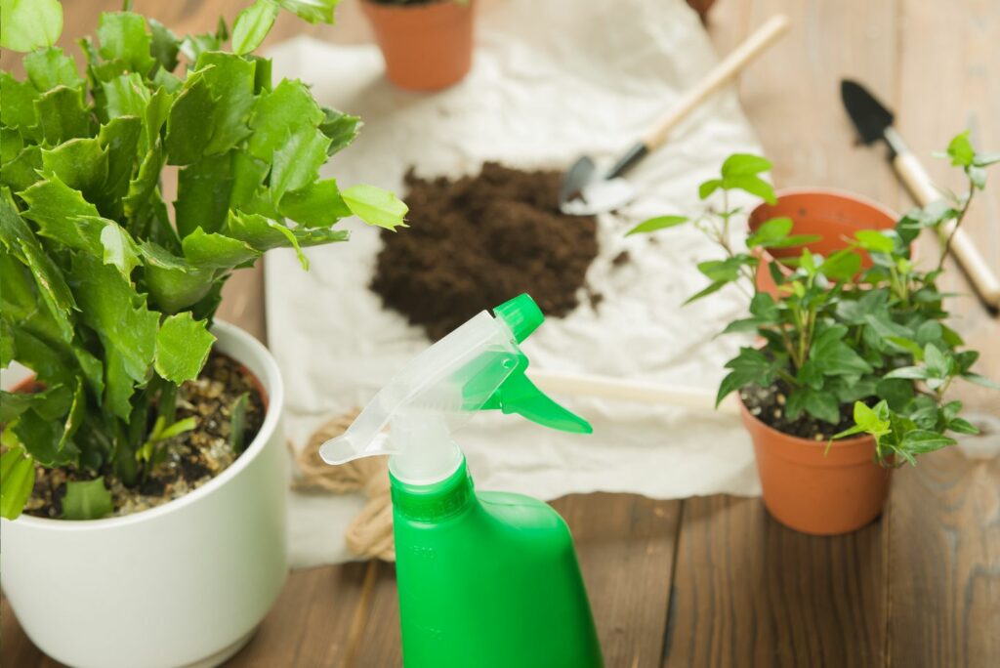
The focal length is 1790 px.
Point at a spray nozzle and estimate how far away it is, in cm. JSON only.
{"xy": [454, 396], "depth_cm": 76.1}
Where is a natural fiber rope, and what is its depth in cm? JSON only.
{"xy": [351, 480], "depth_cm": 100.3}
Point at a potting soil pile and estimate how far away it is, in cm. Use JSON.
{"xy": [483, 248], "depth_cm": 113.3}
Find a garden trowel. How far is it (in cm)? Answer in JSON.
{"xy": [611, 182], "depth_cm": 120.3}
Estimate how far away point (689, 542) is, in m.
0.964
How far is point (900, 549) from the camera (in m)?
0.949
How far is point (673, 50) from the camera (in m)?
1.289
